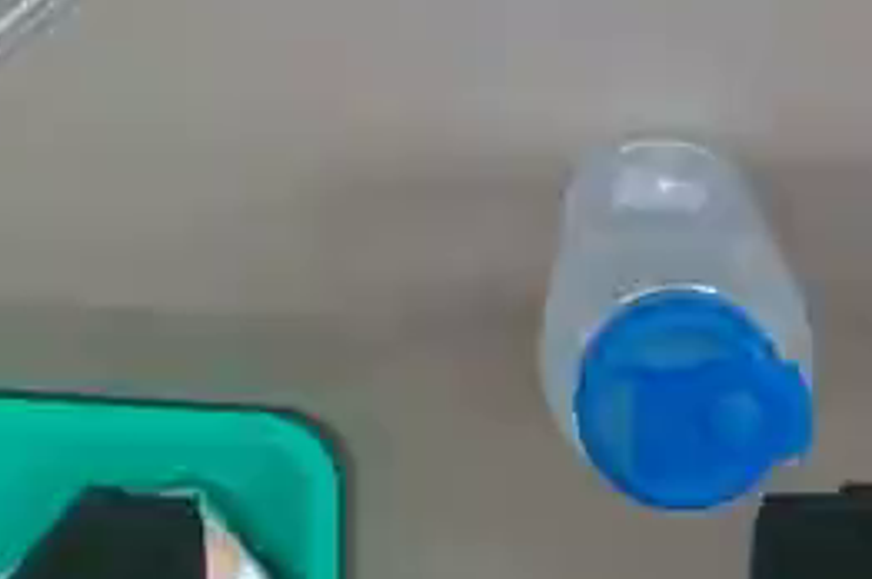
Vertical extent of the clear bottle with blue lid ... 248 mm
